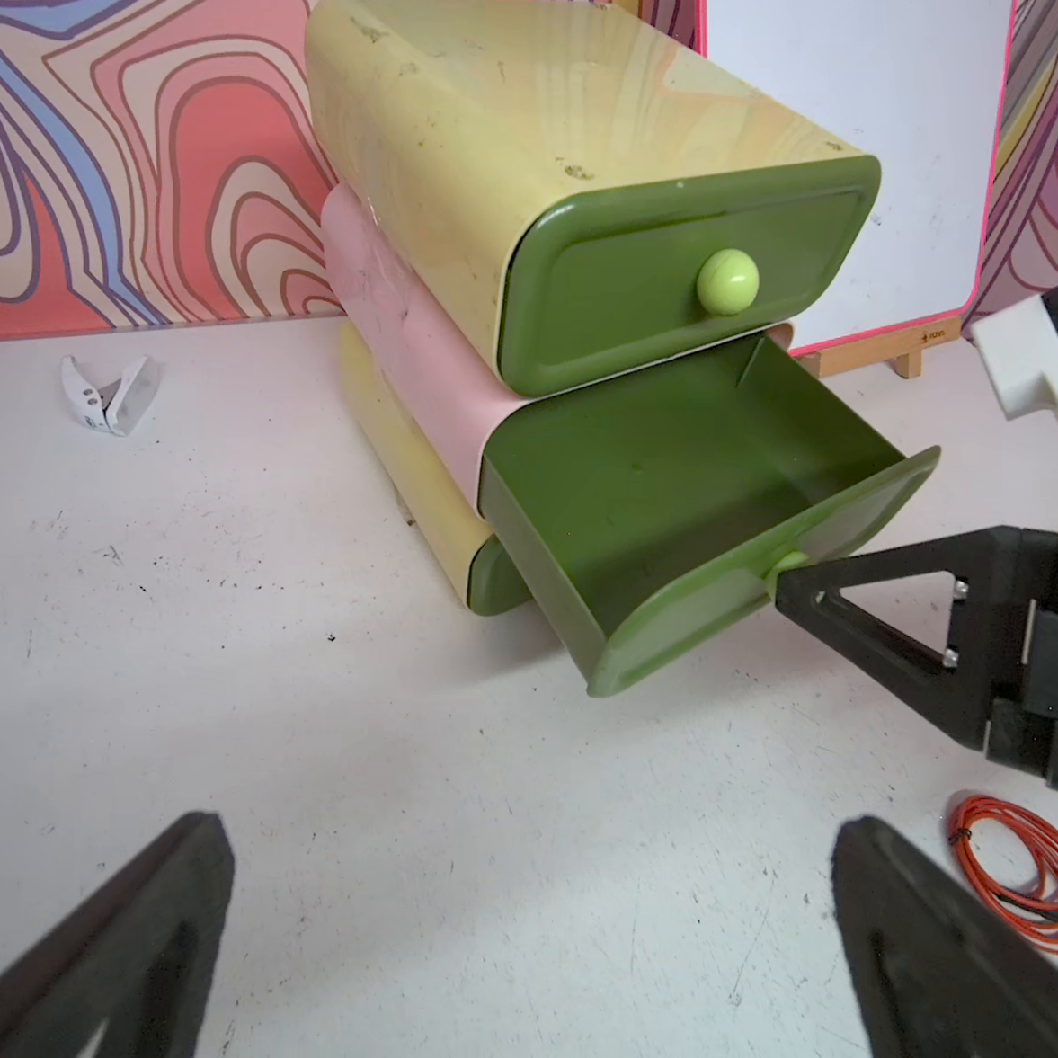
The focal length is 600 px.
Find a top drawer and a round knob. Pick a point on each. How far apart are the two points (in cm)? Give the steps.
Top drawer: at (563, 164), depth: about 19.7 cm
Round knob: at (731, 269), depth: about 23.2 cm
Offset across the image: about 6.8 cm
Depth offset = 23.2 - 19.7 = 3.5 cm
Straight-line distance = sqrt(offset across the image^2 + depth offset^2) = sqrt(6.8^2 + 3.5^2) = 7.6 cm
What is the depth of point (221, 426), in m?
0.41
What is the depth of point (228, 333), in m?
0.48
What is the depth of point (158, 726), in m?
0.29
